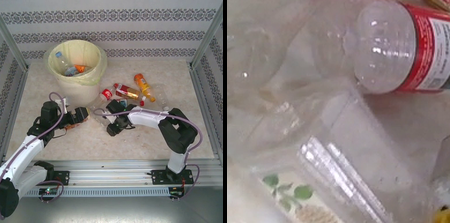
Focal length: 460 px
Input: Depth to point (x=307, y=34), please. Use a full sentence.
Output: The camera sees point (x=307, y=34) at a depth of 12.4 inches.
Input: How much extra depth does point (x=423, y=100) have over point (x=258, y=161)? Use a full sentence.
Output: Relative to the camera, point (x=423, y=100) is deeper than point (x=258, y=161) by 5.5 inches.
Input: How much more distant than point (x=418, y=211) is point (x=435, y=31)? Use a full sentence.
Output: Behind point (x=418, y=211), at a greater camera distance, sits point (x=435, y=31), by 1.9 inches.
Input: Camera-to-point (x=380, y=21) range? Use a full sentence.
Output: In camera coordinates, point (x=380, y=21) has a depth of 11.0 inches.
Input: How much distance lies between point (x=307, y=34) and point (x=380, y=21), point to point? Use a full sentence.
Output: Measured in 3D, the distance from point (x=307, y=34) to point (x=380, y=21) is 2.3 inches.
